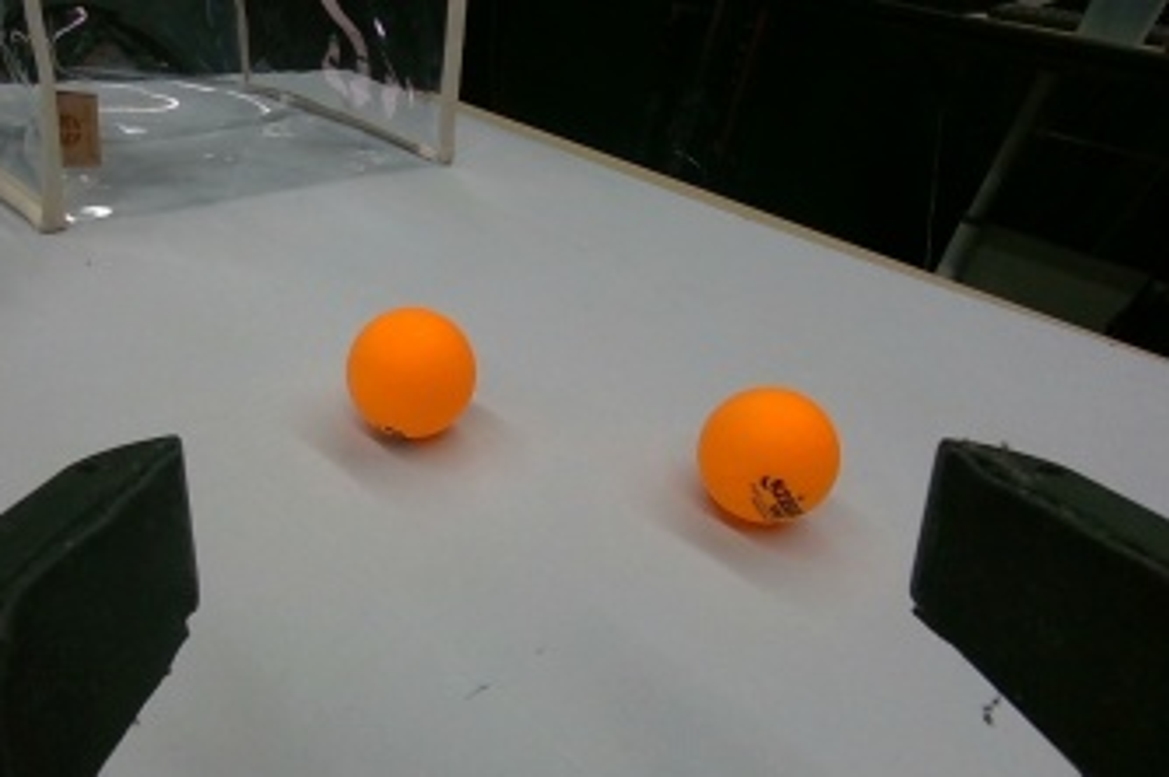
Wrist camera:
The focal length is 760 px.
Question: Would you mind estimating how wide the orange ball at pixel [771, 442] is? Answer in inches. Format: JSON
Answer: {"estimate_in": 1.5}

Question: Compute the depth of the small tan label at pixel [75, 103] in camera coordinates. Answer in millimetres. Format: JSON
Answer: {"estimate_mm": 316}

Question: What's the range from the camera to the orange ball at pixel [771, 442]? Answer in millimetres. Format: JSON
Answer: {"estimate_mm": 208}

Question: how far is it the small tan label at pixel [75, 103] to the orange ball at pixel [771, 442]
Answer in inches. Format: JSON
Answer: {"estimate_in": 12.1}

